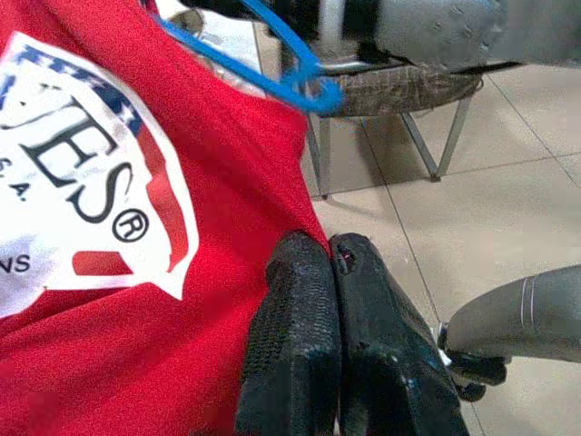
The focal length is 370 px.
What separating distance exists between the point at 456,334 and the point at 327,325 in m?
0.581

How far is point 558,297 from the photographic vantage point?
390mm

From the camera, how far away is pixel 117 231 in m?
0.156

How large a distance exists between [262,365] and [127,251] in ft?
0.363

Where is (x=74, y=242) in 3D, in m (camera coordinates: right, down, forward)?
(-0.095, 0.008, 0.159)

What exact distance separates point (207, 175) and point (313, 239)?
58mm

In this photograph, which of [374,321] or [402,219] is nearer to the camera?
[374,321]

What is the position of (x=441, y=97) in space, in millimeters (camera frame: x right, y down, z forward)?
(356, -300, 871)

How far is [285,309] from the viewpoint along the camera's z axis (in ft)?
0.216

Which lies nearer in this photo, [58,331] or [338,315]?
[338,315]

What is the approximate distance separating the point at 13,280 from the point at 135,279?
0.164 ft

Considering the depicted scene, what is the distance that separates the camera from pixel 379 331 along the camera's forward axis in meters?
0.061

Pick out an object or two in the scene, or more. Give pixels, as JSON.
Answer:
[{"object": "red cloth", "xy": [92, 345]}]

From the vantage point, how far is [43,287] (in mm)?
149

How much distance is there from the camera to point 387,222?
1049 mm

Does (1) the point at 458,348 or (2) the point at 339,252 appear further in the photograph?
(1) the point at 458,348

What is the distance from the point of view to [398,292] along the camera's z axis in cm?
7.1

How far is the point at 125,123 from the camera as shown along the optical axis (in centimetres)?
15.9
